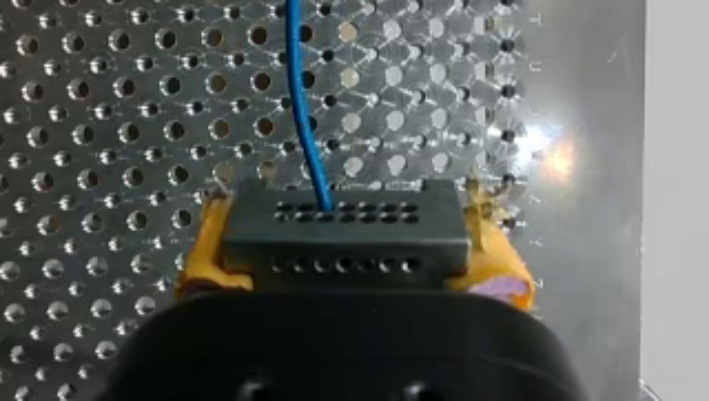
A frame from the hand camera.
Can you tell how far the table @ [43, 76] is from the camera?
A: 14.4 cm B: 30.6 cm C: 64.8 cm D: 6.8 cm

B

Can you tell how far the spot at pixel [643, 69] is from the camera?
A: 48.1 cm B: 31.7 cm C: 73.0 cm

B

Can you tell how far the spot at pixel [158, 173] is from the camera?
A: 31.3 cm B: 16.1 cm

A

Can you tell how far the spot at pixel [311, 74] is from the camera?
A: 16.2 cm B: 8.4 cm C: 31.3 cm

C

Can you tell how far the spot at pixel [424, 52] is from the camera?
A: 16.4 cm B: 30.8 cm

B

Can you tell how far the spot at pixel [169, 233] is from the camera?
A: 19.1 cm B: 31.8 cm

B

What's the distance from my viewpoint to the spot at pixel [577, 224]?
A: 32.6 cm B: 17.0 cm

A

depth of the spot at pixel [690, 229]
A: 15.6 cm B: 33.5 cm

B

